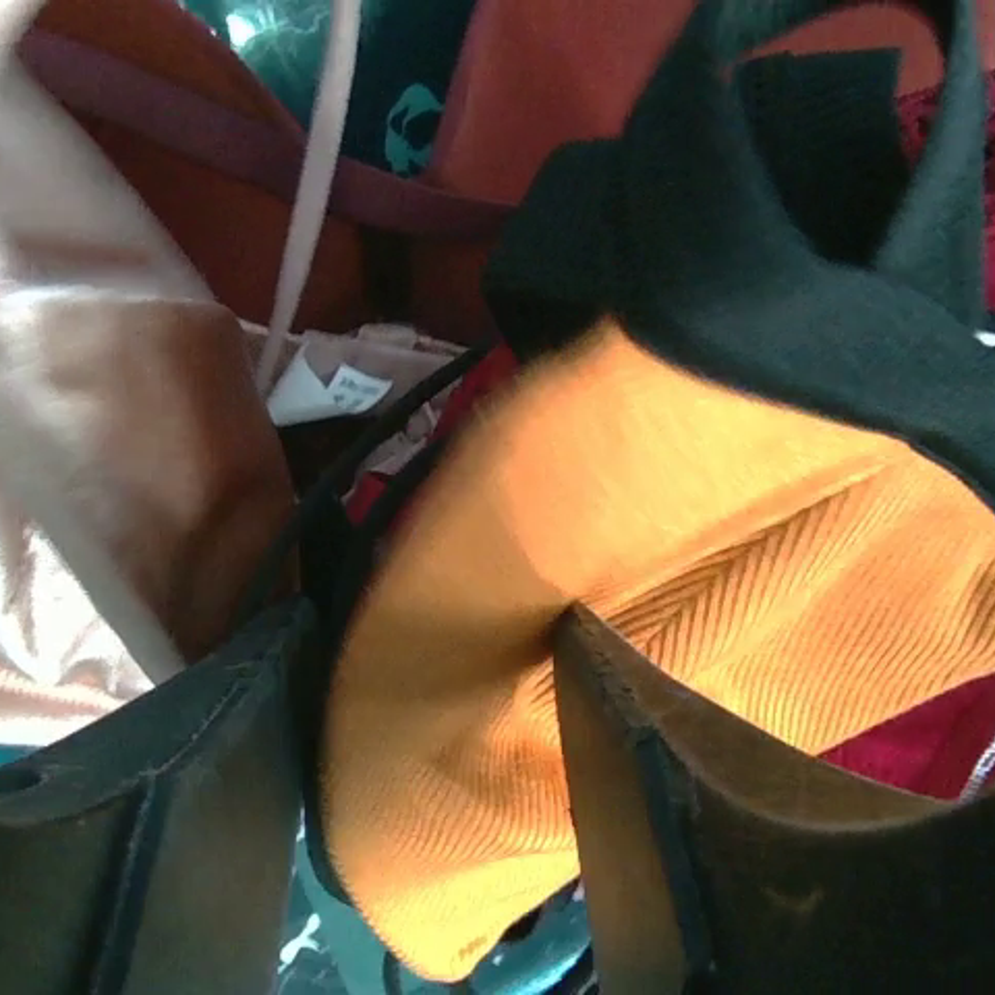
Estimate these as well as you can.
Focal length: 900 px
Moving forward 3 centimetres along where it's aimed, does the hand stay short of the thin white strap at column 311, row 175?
Yes
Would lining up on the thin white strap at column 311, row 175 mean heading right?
No
